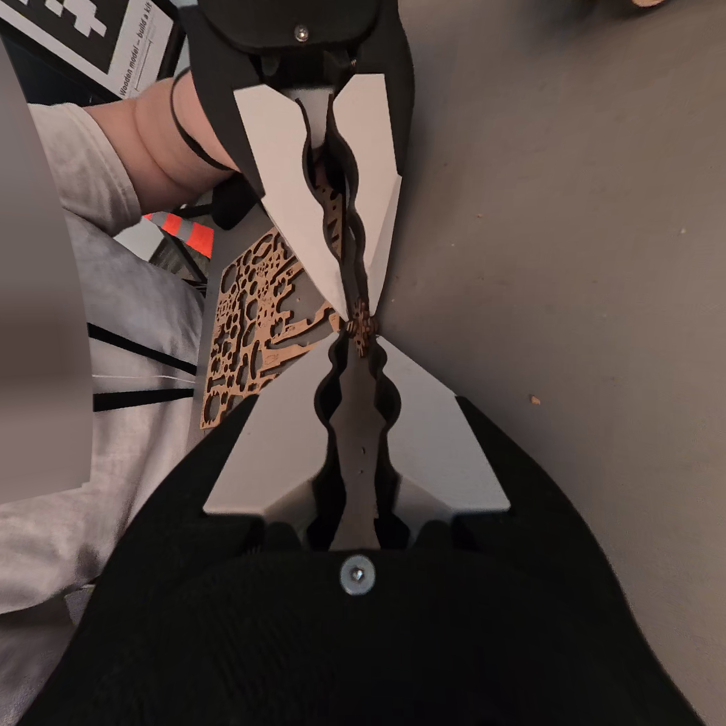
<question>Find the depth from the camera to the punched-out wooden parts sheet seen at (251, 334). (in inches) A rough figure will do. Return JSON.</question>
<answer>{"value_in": 10}</answer>
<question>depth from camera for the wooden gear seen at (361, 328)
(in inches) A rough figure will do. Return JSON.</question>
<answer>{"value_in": 6}</answer>
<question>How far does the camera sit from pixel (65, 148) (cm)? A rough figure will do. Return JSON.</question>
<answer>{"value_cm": 29}</answer>
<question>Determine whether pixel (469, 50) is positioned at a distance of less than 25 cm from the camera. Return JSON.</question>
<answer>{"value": true}</answer>
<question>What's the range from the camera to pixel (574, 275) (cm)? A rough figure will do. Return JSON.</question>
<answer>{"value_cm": 10}</answer>
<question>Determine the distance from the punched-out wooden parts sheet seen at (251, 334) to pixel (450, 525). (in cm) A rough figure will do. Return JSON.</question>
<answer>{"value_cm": 23}</answer>
